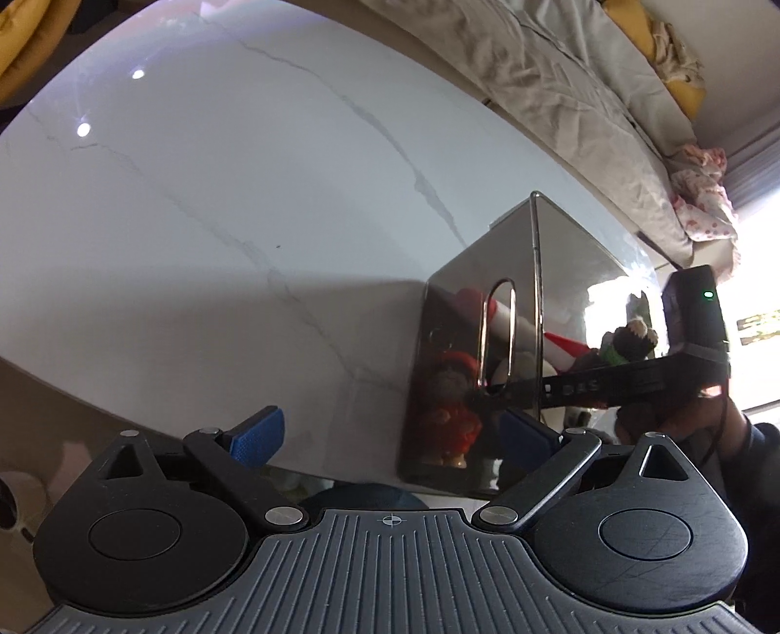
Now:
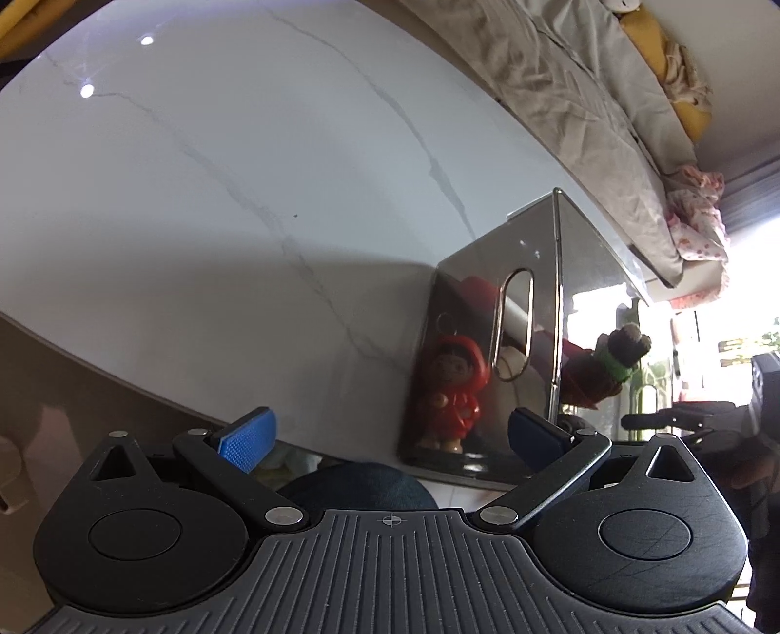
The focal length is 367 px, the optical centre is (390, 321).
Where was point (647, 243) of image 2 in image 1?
[654, 229]
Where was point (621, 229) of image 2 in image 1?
[626, 218]
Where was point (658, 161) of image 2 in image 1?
[657, 143]
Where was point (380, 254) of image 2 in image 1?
[367, 275]
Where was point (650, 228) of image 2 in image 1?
[655, 214]
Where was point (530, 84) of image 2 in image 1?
[518, 80]
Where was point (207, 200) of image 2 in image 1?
[192, 241]
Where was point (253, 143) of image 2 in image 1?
[232, 179]
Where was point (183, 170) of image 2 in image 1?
[166, 214]
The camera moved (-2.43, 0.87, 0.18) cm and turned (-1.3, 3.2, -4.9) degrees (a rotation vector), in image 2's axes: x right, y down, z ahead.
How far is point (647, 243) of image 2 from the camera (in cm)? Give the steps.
In image 1: (654, 229)
Lens distortion: too large to triangulate
Estimated depth ≈ 112.6 cm
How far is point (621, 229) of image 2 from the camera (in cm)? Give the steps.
In image 1: (626, 218)
Lens distortion: too large to triangulate
Estimated depth ≈ 113.0 cm
